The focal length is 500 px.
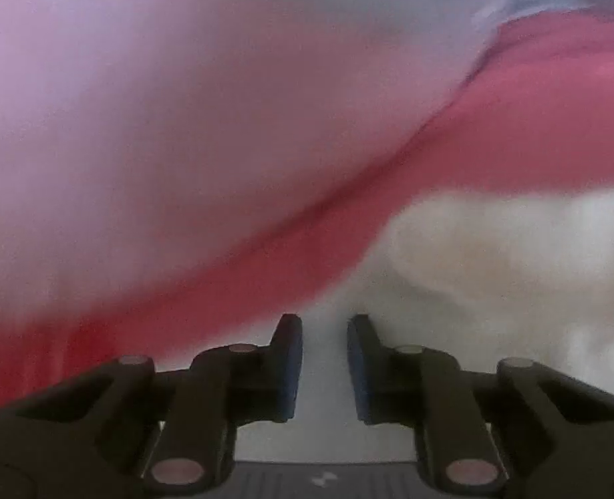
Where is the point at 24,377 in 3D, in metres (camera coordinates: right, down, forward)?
(-0.167, 0.079, 0.254)

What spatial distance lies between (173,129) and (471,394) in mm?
154

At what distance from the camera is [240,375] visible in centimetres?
9.4

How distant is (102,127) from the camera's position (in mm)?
182

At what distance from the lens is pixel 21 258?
0.724 ft

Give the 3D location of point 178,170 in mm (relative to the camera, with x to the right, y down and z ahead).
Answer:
(-54, -32, 201)

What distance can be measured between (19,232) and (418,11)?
0.208 m

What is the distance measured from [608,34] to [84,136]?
258mm

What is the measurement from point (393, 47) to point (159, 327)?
16.9 centimetres

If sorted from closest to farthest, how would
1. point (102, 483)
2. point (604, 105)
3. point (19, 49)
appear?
point (102, 483), point (19, 49), point (604, 105)

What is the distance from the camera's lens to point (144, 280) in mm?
243

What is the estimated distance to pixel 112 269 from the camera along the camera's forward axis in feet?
0.765

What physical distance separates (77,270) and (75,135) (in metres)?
0.077

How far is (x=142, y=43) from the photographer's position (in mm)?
165

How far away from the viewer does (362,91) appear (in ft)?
0.658

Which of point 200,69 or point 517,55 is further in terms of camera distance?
point 517,55

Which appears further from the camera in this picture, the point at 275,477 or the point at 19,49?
the point at 19,49

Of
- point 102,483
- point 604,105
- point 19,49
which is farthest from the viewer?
point 604,105

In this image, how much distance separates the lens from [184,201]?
212 mm

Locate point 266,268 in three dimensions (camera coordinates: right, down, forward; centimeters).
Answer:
(-1.9, 0.9, 22.9)

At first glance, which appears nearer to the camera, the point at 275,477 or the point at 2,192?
the point at 275,477

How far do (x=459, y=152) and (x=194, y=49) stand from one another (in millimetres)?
129

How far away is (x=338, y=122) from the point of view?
8.13 inches
